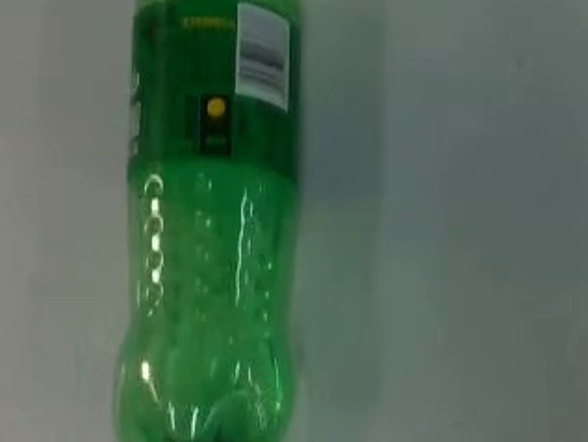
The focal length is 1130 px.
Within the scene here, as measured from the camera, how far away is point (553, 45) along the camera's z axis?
463 mm

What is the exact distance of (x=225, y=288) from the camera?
38.9cm

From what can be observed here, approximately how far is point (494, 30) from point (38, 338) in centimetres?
21.9

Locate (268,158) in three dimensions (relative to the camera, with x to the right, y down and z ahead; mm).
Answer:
(-9, -22, 404)

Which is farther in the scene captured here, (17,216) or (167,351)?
(17,216)

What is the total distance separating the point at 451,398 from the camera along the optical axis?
0.42 meters

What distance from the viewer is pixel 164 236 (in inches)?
15.61

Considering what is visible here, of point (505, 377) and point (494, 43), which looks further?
point (494, 43)

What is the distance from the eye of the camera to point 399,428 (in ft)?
1.38

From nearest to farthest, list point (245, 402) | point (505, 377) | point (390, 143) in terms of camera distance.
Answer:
point (245, 402)
point (505, 377)
point (390, 143)

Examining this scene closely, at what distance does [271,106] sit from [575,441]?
16.7 cm

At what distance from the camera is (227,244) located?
392mm

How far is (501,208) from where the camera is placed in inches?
17.45

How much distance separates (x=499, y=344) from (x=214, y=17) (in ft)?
0.53

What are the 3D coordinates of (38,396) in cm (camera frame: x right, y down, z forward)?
(-9.6, 6.7, 43.5)

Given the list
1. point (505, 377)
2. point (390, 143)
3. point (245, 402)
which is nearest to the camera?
point (245, 402)

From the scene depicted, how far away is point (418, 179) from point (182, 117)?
0.10 m

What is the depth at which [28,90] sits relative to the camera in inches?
18.61

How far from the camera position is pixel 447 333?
0.43m

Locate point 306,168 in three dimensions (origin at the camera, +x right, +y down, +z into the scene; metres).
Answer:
(0.005, -0.021, 0.455)

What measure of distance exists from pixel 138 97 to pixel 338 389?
0.13 m

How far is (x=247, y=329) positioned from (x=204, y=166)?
58 mm

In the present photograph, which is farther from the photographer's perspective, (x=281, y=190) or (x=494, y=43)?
(x=494, y=43)
